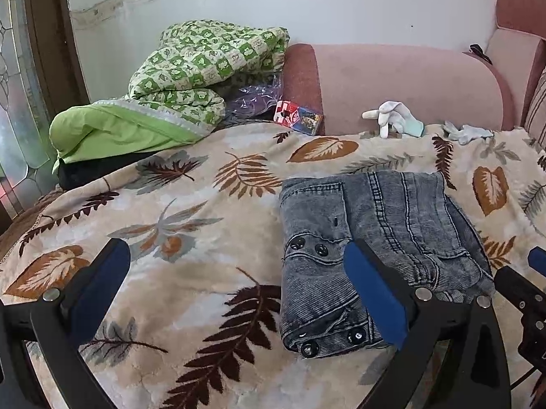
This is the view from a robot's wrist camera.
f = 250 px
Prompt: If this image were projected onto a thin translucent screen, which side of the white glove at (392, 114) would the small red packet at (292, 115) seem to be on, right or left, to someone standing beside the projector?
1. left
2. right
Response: 1. left

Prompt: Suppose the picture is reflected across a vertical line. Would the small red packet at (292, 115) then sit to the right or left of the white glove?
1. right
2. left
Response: 1. right

